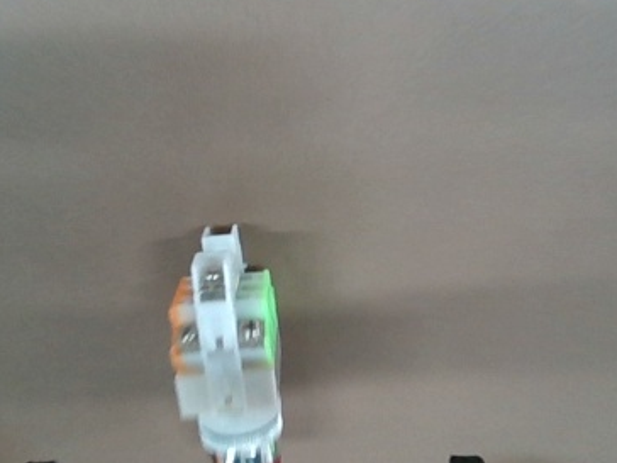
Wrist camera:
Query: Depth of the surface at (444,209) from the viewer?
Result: About 21.2 centimeters.
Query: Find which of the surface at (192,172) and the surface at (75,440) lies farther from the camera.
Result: The surface at (75,440).
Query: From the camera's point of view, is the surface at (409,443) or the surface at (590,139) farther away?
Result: The surface at (409,443).
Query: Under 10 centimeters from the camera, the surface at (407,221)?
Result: No.
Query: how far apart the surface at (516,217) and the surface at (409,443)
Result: About 9.4 centimeters.
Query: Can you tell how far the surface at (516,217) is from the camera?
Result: About 21.4 centimeters.
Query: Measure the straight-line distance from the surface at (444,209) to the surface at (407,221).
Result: About 1.2 centimeters.
